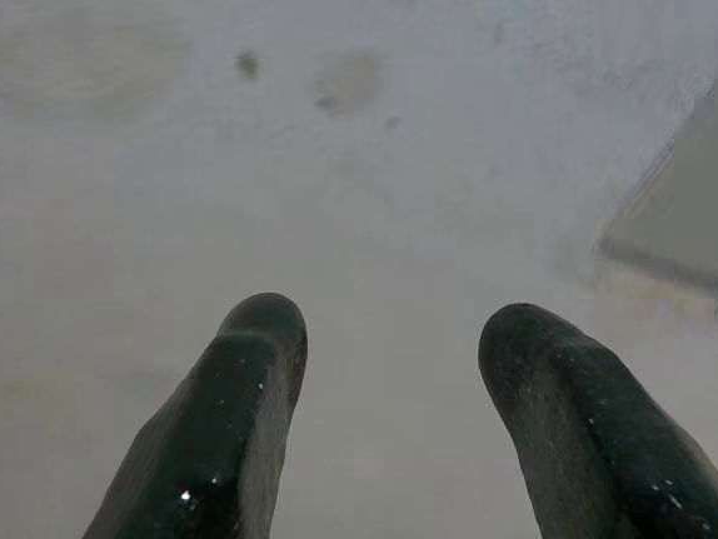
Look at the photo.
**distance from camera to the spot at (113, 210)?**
23 centimetres

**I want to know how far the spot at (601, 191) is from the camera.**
23 centimetres

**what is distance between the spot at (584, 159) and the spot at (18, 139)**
24 centimetres

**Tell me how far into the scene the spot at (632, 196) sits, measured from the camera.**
24 centimetres

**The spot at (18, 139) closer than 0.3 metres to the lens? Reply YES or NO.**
YES

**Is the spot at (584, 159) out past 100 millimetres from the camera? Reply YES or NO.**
YES

